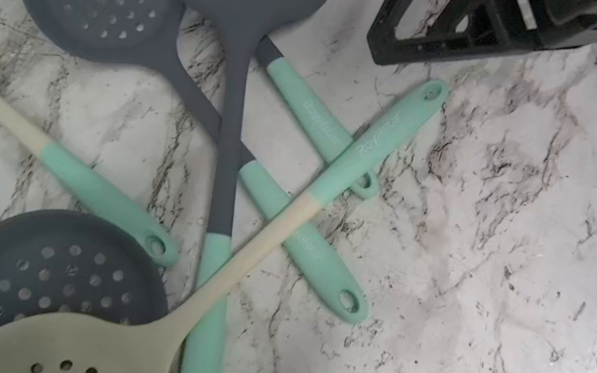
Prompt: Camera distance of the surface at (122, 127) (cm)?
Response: 32.1

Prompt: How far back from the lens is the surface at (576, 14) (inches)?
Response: 6.0

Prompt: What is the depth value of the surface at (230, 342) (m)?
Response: 0.261

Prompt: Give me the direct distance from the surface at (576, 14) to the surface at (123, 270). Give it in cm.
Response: 23.6

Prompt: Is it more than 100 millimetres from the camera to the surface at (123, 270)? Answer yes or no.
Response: Yes

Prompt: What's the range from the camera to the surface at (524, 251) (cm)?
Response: 24.6

